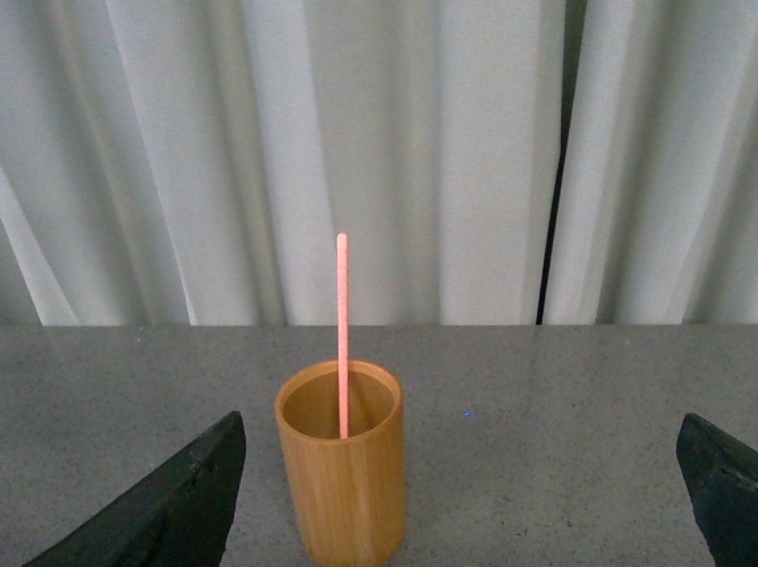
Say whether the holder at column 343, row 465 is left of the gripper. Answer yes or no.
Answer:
yes
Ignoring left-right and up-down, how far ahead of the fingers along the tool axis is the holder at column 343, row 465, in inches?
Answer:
5.7
